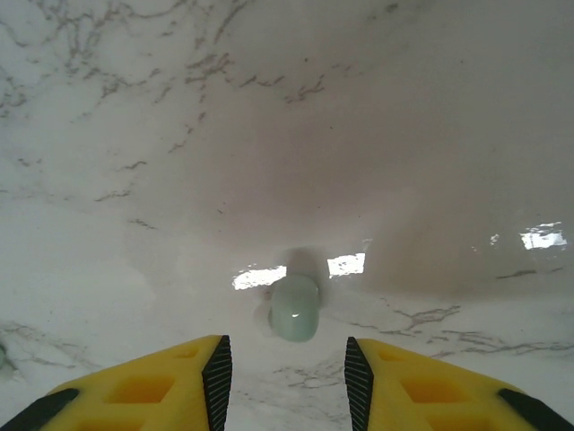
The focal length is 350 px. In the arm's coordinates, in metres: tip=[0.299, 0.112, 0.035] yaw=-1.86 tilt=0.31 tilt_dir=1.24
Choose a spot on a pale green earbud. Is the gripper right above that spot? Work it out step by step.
Pale green earbud: at (295, 308)
Spot straight below the gripper: (303, 320)
Error right in the picture ≈ -0.003 m
Error up in the picture ≈ 0.003 m
Picture right, in the arm's axes = (cos(yaw), sin(yaw)) = (cos(-1.86), sin(-1.86)) = (-0.285, -0.958)
Picture up, in the arm's axes = (-sin(yaw), cos(yaw)) = (0.958, -0.285)
Move = error right · picture right + error up · picture up = -0.003 · (-0.285, -0.958) + 0.003 · (0.958, -0.285) = (0.004, 0.002) m
New position = tip + move = (0.299, 0.112) + (0.004, 0.002) = (0.303, 0.114) m
Length of the move = √(0.004² + 0.002²) = 0.004 m
Lined up (within 0.02 m)? 0.004 < 0.02, so yes
